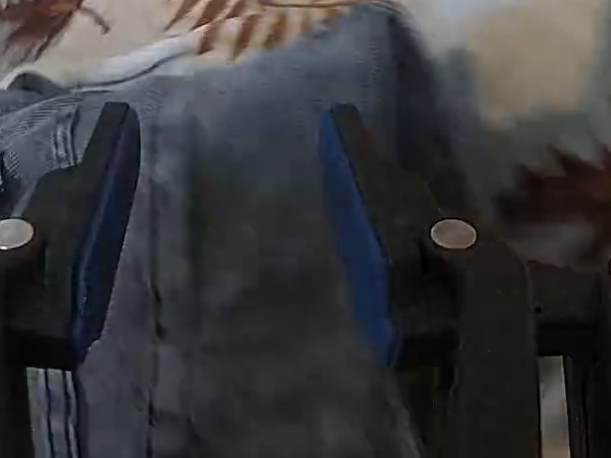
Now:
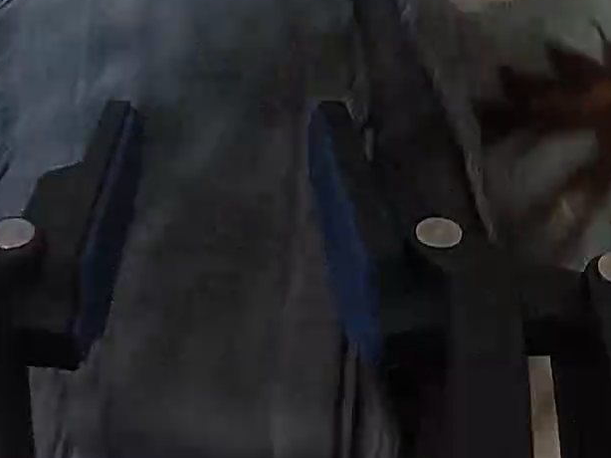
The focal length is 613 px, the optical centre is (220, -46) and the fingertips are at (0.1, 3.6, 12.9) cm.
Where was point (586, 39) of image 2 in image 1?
[588, 149]
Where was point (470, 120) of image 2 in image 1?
[491, 209]
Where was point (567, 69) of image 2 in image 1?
[573, 170]
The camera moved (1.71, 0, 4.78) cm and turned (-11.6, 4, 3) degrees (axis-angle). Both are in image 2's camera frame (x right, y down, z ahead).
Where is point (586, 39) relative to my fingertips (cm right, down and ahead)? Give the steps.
Same point in image 1: (588, 149)
Lens distortion: too large to triangulate
Depth by eye ≈ 13.0 cm
Right of the camera ≈ 9.0 cm
Down from the camera ≈ 2.1 cm
From the fingertips = (right, down, depth) - fingertips = (9.0, 2.1, 13.0) - (0.1, 3.6, 12.9) = (8.9, -1.5, 0.1) cm
Would the fingertips close on that exact spot? no
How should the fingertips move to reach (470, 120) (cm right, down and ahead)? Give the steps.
Same point in image 1: (491, 209)
Lens distortion: too large to triangulate
Depth by eye ≈ 12.0 cm
Right of the camera ≈ 5.3 cm
Down from the camera ≈ 3.6 cm
From the fingertips = (right, down, depth) - fingertips = (5.3, 3.6, 12.0) - (0.1, 3.6, 12.9) = (5.2, 0.0, -0.9) cm
Would the fingertips close on that exact spot? no
